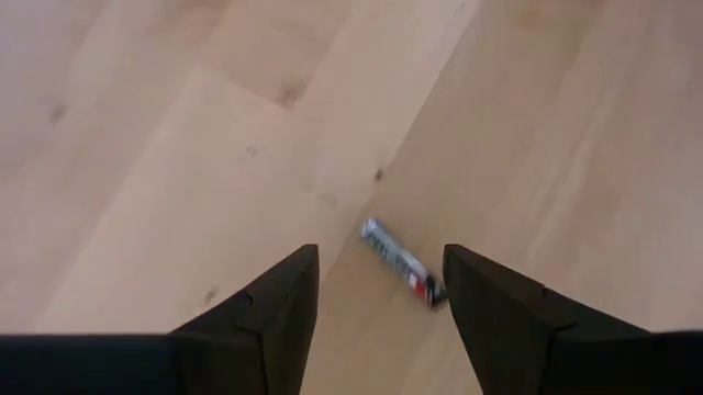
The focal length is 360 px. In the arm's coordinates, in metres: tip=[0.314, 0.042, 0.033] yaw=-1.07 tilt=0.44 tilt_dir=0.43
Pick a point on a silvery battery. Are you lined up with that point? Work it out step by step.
Silvery battery: at (399, 261)
Going straight down, the gripper lands at: (375, 254)
Gap right in the image ≈ 0.011 m
Gap up in the image ≈ -0.004 m
Image right, in the arm's axes = (cos(yaw), sin(yaw)) = (cos(-1.07), sin(-1.07)) = (0.480, -0.877)
Image up, in the arm's axes = (-sin(yaw), cos(yaw)) = (0.877, 0.480)
Move = gap right * image right + gap up * image up = 0.011 * (0.480, -0.877) + (-0.004) * (0.877, 0.480) = (0.002, -0.012) m
Goal = tip + move = (0.314, 0.042) + (0.002, -0.012) = (0.316, 0.030) m
Length of the move = sqrt(0.002^2 + (-0.012)^2) = 0.012 m
Lined up (within 0.02 m)? 0.012 < 0.02, so yes
